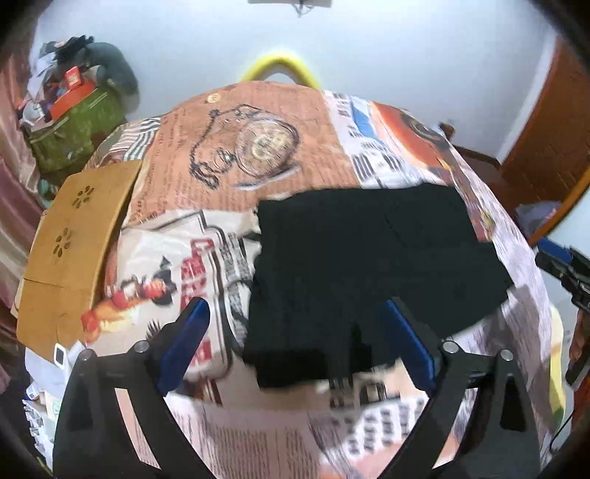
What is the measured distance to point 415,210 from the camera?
0.939 ft

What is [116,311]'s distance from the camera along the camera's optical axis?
0.20 metres

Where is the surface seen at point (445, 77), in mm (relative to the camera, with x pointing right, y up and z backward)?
(961, 1035, -928)

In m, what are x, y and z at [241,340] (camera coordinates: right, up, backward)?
(-0.053, -0.100, -0.200)

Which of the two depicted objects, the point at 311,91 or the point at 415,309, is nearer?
the point at 415,309

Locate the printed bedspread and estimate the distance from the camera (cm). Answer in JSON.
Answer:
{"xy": [258, 166], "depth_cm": 40.0}

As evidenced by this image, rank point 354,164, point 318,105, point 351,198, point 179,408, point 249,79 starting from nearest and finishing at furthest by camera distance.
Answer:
1. point 179,408
2. point 351,198
3. point 354,164
4. point 318,105
5. point 249,79

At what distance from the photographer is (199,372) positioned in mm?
175

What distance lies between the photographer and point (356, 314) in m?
0.20

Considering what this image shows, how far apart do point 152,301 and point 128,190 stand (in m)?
0.31

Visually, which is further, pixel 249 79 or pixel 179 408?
pixel 249 79

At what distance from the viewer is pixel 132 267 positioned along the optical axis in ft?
0.83

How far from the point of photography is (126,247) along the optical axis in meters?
0.27

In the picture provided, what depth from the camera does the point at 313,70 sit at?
98.5cm

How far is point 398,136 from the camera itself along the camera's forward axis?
0.46 m

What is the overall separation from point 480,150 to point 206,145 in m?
2.18

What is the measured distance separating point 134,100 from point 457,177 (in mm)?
1613

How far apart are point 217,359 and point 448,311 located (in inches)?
9.64
